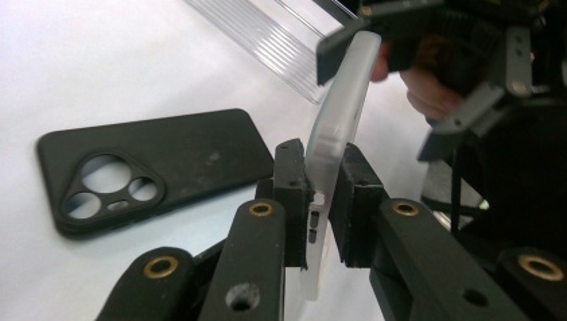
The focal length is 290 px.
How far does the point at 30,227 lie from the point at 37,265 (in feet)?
0.08

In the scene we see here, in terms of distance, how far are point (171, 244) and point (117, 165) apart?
0.224 feet

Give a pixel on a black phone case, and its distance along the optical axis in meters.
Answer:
(152, 163), 0.213 meters

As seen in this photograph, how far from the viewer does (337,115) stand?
0.09 m

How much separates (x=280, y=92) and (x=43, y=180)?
0.758 feet

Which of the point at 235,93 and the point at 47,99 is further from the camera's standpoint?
the point at 235,93

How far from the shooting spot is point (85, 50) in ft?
0.82

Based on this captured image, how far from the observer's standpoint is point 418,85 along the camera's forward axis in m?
0.20

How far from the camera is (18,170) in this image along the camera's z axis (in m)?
0.18

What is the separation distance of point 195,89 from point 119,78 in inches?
2.57

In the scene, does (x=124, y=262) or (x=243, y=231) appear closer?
(x=243, y=231)

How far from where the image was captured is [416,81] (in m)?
0.20

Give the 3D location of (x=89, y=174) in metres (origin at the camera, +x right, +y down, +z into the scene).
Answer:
(-0.129, 0.009, 0.194)

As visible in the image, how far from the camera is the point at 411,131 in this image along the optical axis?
0.42 m

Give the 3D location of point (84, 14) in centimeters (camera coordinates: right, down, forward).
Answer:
(-18.6, -13.6, 27.1)

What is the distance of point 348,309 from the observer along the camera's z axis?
0.23 metres

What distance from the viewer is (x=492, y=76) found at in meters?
0.14

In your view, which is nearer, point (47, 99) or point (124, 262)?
point (124, 262)
